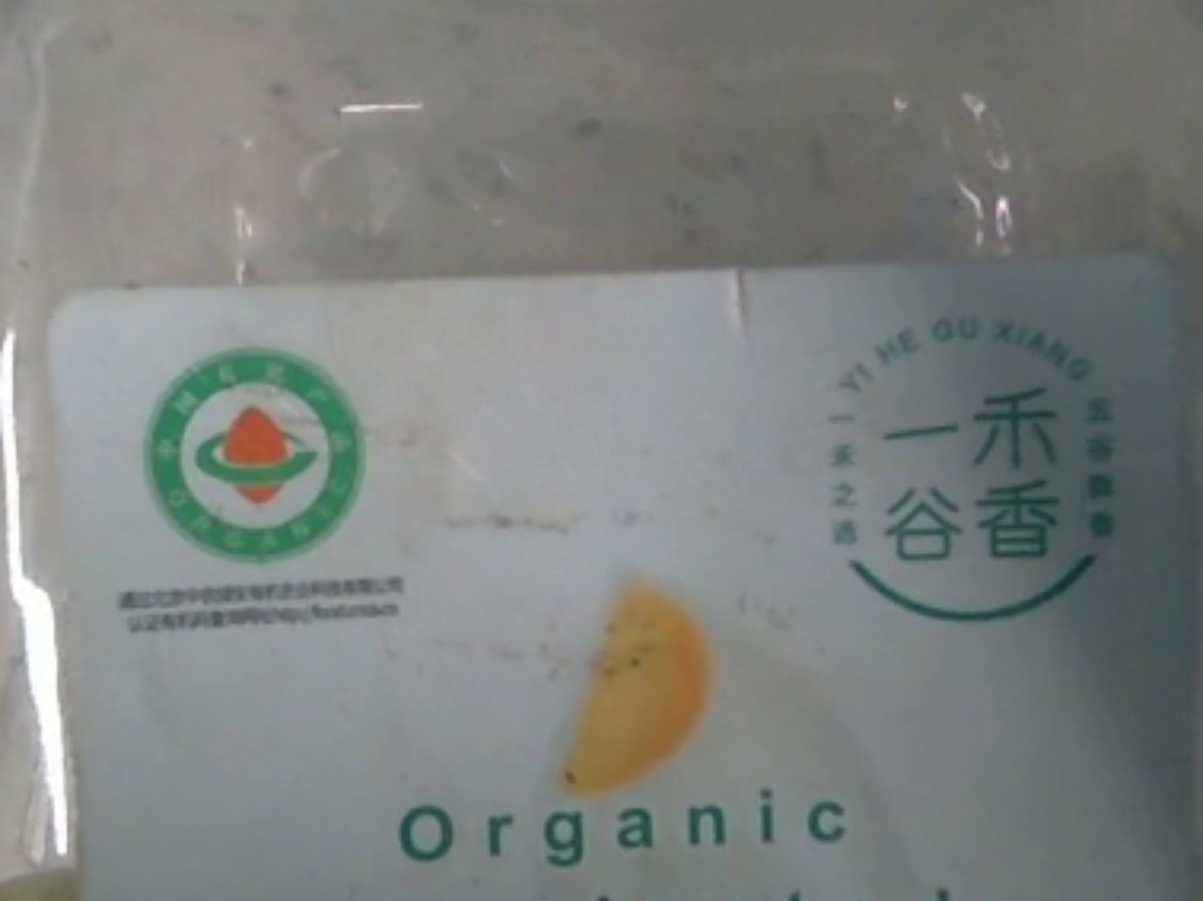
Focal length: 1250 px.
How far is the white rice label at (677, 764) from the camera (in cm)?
6.6
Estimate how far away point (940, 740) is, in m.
0.066
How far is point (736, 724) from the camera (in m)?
0.066
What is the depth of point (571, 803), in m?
0.065
